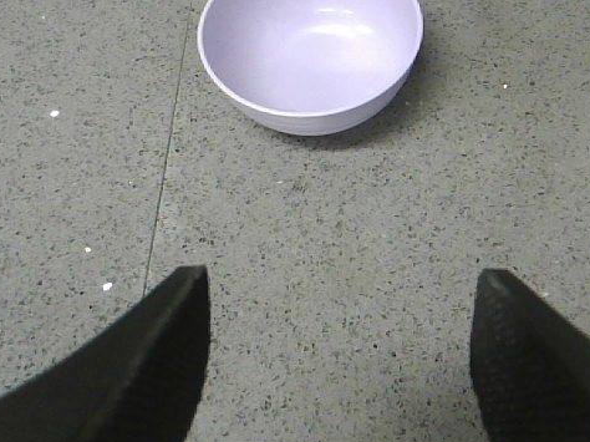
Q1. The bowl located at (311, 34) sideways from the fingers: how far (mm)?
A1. Left: 20 millimeters

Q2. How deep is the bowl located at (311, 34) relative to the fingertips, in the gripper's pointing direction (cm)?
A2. 31.9 centimeters

